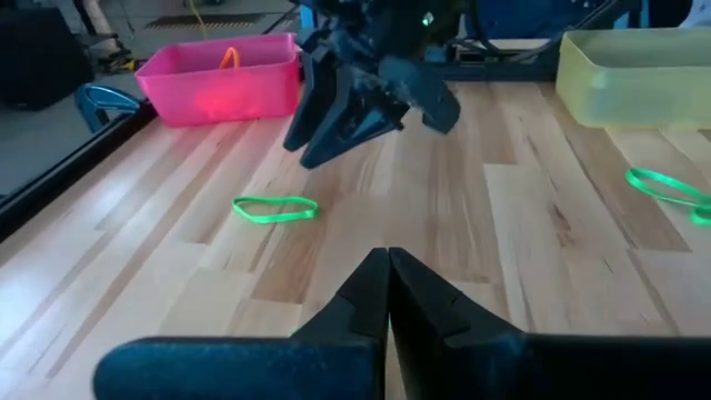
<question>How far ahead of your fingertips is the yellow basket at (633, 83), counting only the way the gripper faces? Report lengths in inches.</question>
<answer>10.6 in</answer>
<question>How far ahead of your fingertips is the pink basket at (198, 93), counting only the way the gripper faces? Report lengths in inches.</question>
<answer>13.2 in</answer>
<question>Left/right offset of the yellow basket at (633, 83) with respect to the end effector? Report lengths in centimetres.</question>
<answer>right by 25.7 cm</answer>
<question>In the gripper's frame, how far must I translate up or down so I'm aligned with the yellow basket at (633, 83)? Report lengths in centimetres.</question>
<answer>up by 4.6 cm</answer>
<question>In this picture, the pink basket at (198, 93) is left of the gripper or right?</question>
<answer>left</answer>
